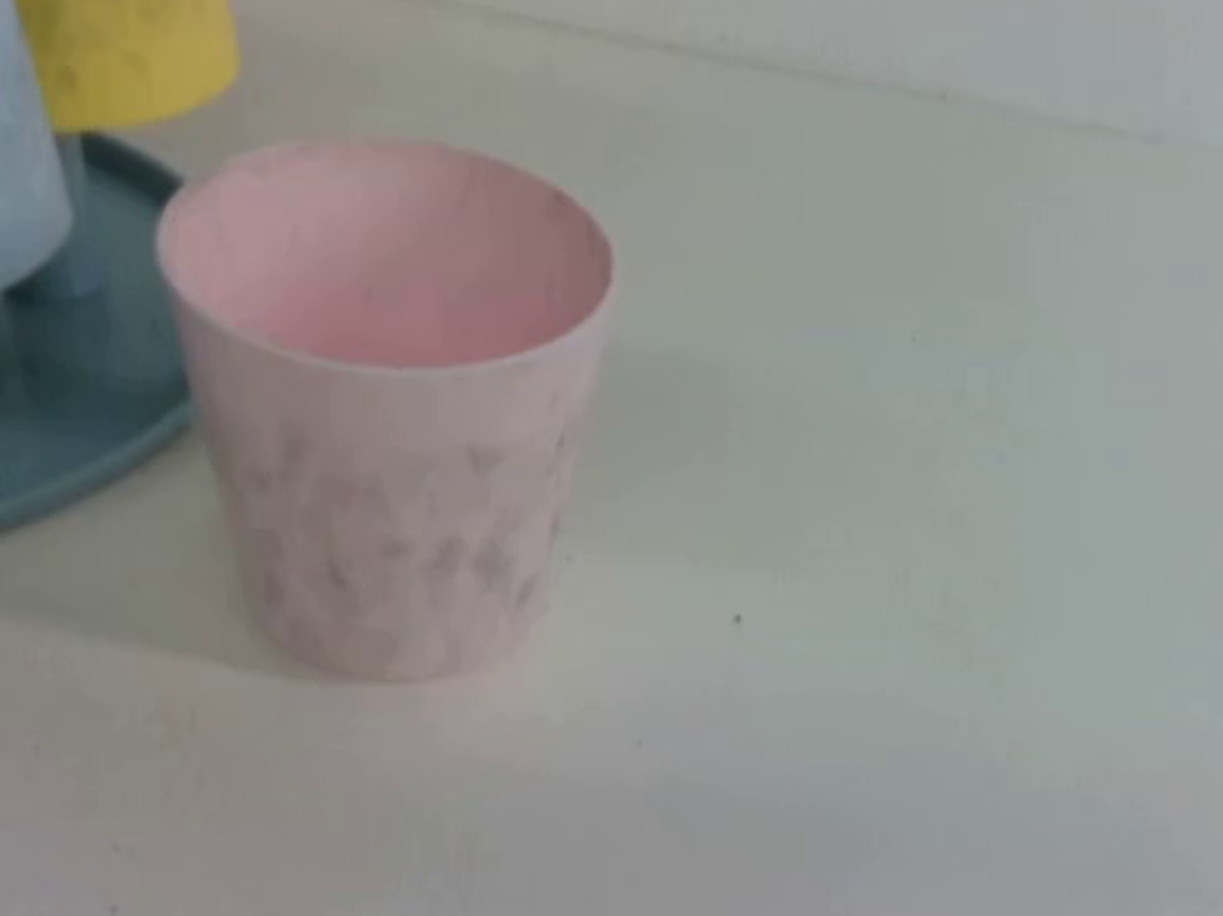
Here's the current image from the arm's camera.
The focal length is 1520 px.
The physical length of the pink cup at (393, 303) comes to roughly 10.6 cm.
